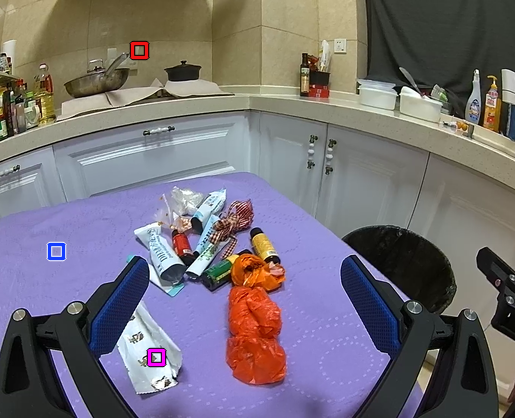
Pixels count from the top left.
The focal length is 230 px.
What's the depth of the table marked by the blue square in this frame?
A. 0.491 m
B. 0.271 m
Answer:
B. 0.271 m
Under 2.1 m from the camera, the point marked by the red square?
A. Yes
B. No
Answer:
A. Yes
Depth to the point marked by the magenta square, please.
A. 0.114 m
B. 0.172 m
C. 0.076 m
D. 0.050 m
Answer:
B. 0.172 m
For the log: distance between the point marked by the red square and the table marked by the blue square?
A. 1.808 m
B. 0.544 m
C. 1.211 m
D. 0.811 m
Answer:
C. 1.211 m
